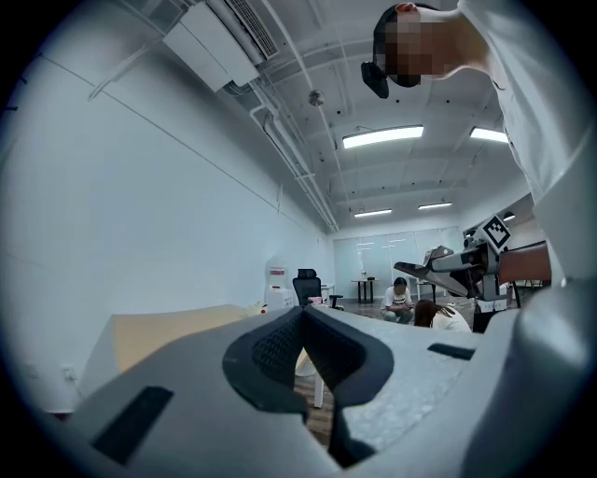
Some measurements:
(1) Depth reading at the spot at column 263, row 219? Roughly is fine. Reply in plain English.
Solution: Looks like 205 cm.
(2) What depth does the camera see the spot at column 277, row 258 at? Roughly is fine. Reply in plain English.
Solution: The camera is 196 cm from the spot at column 277, row 258.
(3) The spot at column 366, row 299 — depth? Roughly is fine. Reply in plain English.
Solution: It's roughly 460 cm from the lens.
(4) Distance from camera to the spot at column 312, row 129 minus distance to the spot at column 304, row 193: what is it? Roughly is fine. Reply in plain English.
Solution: Approximately -169 cm.
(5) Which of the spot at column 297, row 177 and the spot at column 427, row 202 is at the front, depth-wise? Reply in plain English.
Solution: It's the spot at column 297, row 177.
